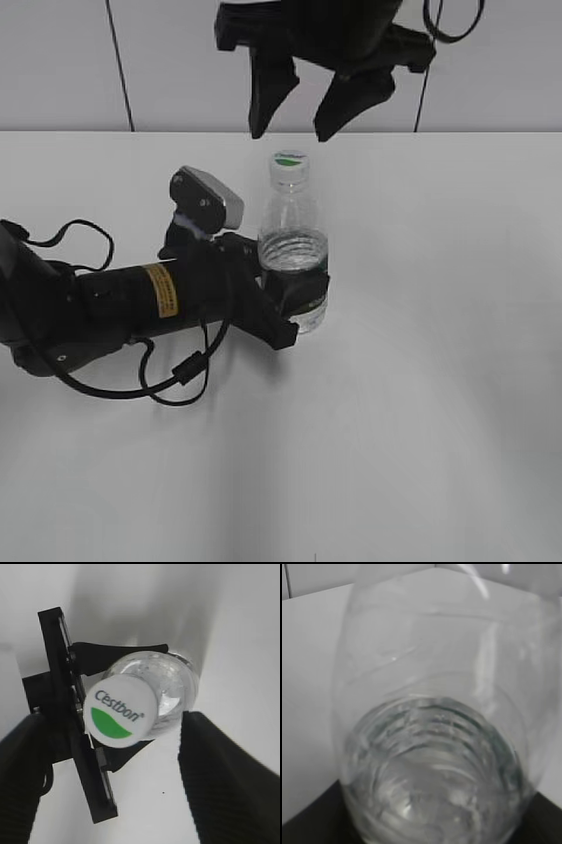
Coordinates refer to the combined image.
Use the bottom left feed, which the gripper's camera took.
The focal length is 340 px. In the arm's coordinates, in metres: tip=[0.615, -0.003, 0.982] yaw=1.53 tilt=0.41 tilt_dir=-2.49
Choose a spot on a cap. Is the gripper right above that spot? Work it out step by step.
Cap: at (120, 708)
Where the gripper would land: (132, 715)
Offset right in the image ~ -0.005 m
Offset up in the image ~ 0.003 m
Image right, in the arm's axes = (cos(yaw), sin(yaw)) = (cos(1.53), sin(1.53)) = (0.041, 0.999)
Image up, in the arm's axes = (-sin(yaw), cos(yaw)) = (-0.999, 0.041)
Move = offset right * image right + offset up * image up = -0.005 * (0.041, 0.999) + 0.003 * (-0.999, 0.041) = (-0.003, -0.005) m
New position = tip + move = (0.615, -0.003) + (-0.003, -0.005) = (0.612, -0.008) m
Length of the move = sqrt((-0.003)**2 + (-0.005)**2) = 0.006 m
Lined up (within 0.02 m)? 0.006 < 0.02, so yes
